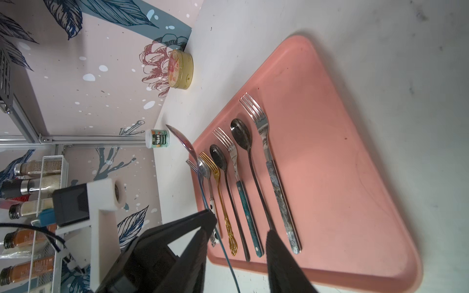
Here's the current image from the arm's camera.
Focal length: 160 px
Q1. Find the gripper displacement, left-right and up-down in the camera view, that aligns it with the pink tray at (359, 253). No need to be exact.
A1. Right 12 centimetres; down 8 centimetres.

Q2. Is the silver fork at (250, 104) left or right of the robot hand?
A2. Right.

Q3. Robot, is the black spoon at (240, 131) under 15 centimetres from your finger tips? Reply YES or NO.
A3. NO.

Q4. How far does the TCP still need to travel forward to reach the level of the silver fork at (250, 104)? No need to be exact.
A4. Around 22 centimetres.

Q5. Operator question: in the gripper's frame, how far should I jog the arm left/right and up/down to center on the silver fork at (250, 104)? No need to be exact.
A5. Right 2 centimetres; up 2 centimetres.

